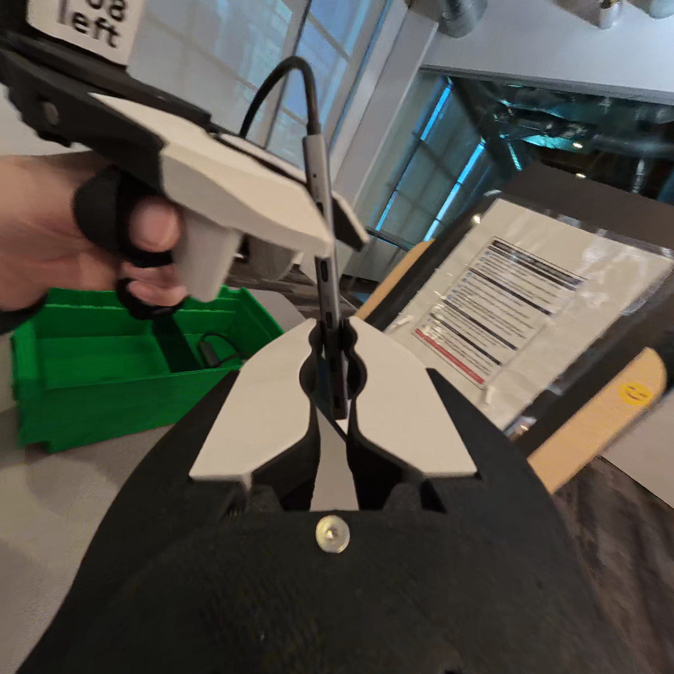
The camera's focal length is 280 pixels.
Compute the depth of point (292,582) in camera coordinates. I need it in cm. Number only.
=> 4.4
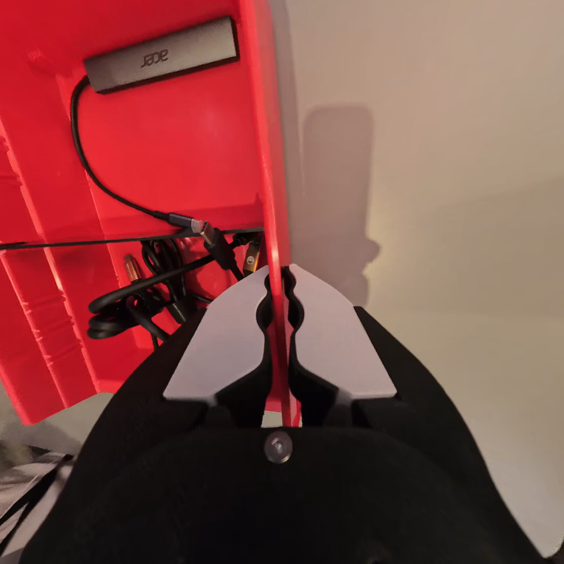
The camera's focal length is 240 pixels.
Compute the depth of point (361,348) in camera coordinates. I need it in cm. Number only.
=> 7.8
